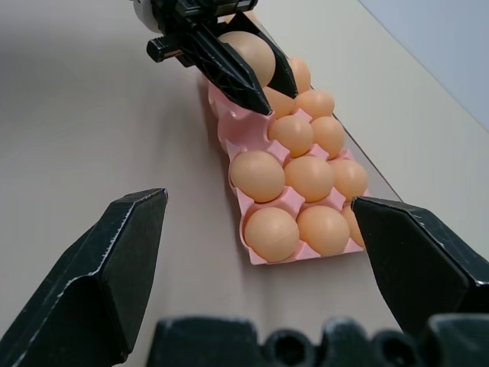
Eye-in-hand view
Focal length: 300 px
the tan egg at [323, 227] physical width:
4.1 cm
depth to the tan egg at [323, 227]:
22.7 cm
